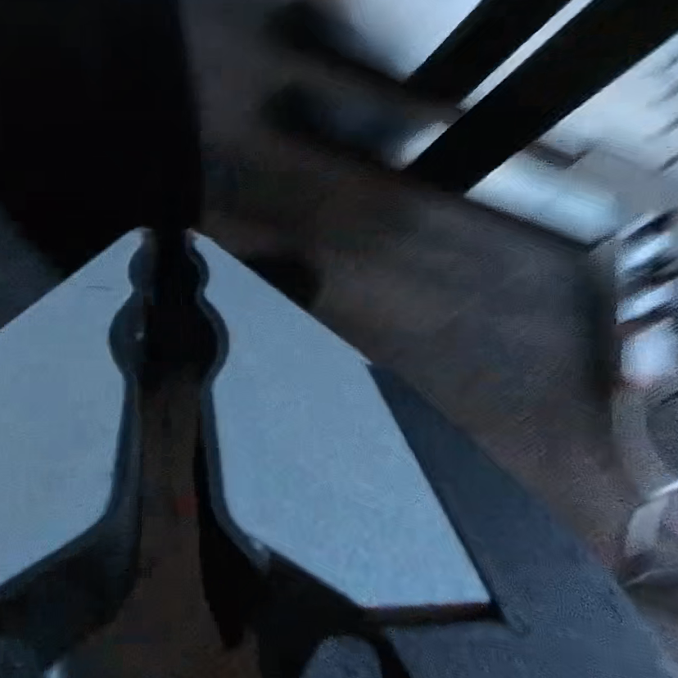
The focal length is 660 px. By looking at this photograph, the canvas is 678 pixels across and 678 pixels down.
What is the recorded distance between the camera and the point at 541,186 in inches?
45.24

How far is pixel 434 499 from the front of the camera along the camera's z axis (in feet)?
0.27

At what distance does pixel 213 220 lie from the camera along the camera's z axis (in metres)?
0.81

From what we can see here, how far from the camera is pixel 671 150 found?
142.1cm

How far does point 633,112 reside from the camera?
1409 mm

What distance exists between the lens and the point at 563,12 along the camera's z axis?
125.1 centimetres

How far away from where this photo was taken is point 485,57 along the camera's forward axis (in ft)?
3.50

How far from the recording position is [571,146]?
49.69 inches

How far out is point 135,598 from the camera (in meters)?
0.65
